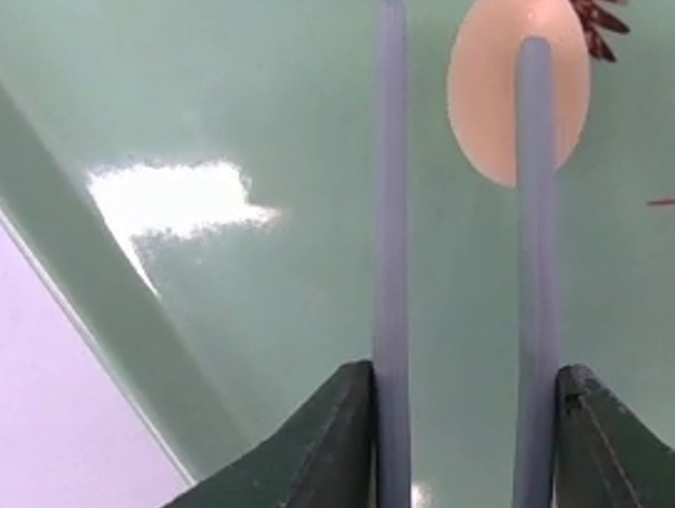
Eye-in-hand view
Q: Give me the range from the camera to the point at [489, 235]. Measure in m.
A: 0.200 m
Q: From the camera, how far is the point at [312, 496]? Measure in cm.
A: 9.3 cm
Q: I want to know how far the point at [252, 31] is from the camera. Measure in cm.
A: 19.6 cm
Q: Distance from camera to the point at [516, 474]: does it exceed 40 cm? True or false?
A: False
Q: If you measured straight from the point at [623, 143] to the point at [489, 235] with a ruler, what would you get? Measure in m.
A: 0.034 m
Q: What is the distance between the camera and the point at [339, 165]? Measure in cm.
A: 19.8 cm
